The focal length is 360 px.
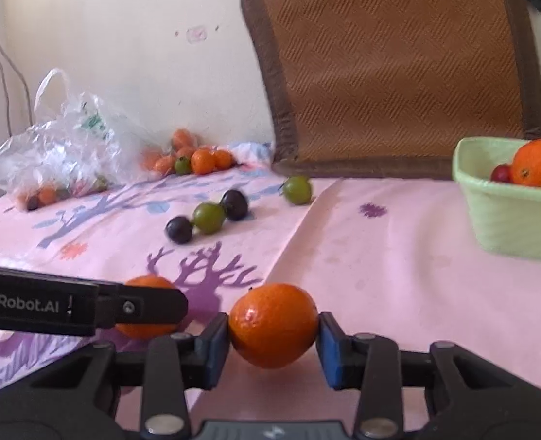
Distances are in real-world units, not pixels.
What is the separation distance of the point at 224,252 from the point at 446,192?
0.223 metres

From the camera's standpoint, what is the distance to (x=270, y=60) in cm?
49.6

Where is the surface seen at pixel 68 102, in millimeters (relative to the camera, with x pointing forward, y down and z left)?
(528, -203, 344)

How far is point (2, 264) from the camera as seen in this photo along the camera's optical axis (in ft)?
1.050

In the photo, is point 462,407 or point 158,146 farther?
point 158,146

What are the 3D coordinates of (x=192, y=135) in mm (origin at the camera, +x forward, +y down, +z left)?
(605, -146, 134)

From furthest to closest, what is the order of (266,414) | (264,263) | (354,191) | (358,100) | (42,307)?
1. (358,100)
2. (354,191)
3. (264,263)
4. (266,414)
5. (42,307)

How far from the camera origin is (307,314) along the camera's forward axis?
4.89 inches

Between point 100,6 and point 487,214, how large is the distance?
717 mm

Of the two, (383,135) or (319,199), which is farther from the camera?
(383,135)

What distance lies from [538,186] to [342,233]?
0.172 meters

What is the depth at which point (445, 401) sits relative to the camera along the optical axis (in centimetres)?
6.3

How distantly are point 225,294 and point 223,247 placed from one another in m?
0.066

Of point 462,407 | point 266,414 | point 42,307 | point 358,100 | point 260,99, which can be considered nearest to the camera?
point 462,407

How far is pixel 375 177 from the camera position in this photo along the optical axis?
422 mm

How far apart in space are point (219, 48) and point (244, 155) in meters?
0.179

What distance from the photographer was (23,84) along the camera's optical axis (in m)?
0.716

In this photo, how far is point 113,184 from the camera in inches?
20.81

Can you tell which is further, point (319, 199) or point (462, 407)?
point (319, 199)

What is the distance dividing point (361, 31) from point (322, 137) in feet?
0.531

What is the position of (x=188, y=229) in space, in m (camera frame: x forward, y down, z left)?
(0.300, 0.008, 0.069)

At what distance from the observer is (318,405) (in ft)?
0.456

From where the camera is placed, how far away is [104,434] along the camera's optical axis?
49 mm
